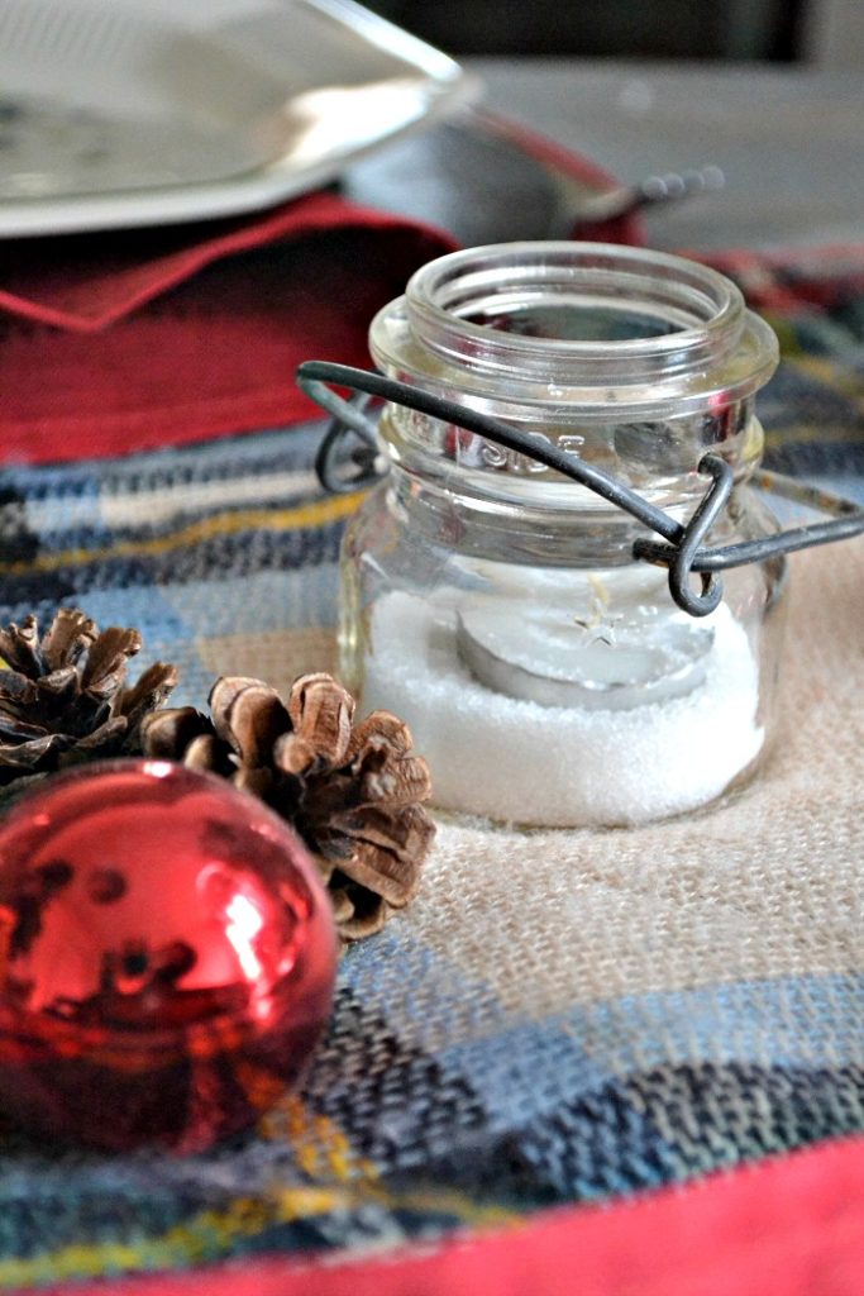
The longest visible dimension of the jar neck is 6.4 centimeters.
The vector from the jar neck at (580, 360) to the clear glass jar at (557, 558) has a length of 3.6 centimeters.
